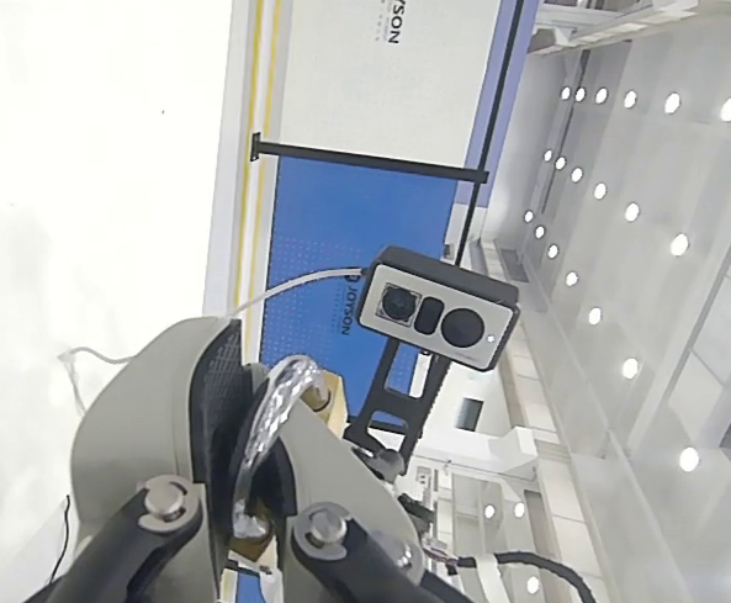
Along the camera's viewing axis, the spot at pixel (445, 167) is 118.8 in out.
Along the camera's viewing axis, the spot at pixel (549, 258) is 300.8 in out.
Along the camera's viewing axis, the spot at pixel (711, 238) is 227.0 in out.
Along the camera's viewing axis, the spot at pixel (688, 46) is 255.2 in out.
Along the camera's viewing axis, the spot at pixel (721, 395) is 207.7 in out.
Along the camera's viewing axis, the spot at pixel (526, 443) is 253.4 in out.
